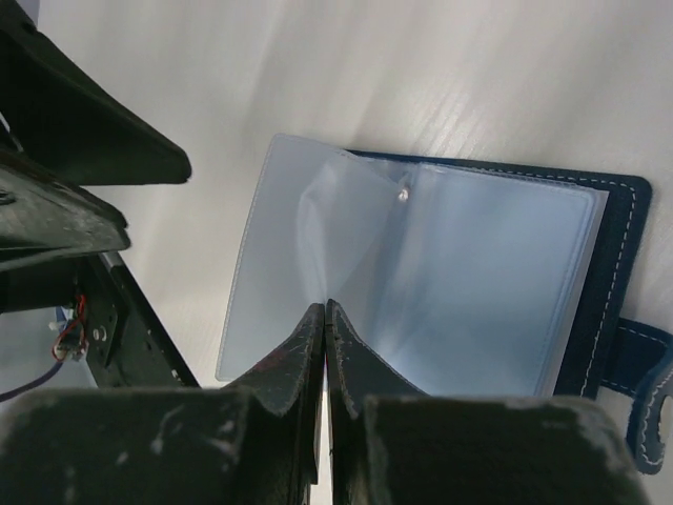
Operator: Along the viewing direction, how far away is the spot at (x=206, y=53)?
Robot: around 24.9 cm
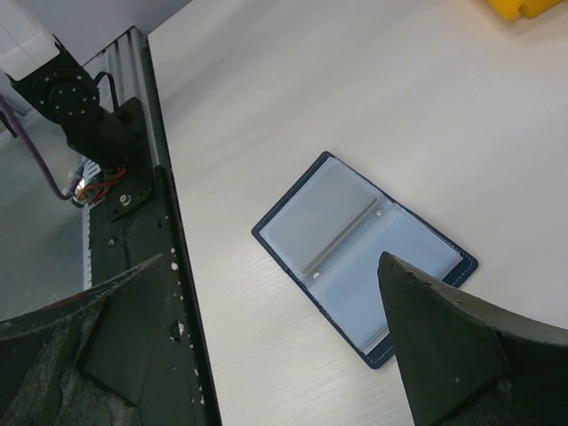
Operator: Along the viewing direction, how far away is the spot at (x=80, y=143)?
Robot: around 39.2 cm
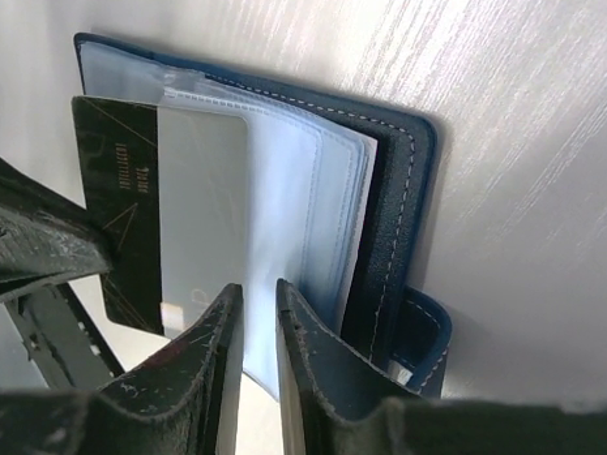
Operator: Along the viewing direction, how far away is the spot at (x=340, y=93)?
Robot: around 12.1 cm
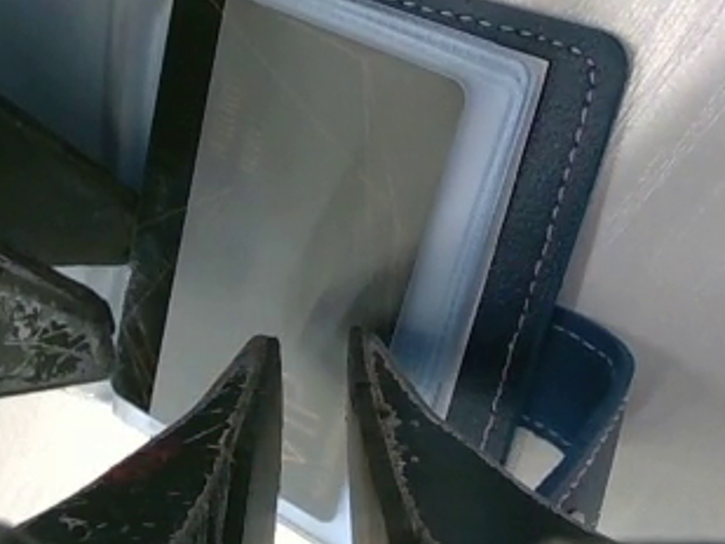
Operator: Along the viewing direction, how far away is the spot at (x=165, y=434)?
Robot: around 10.1 cm
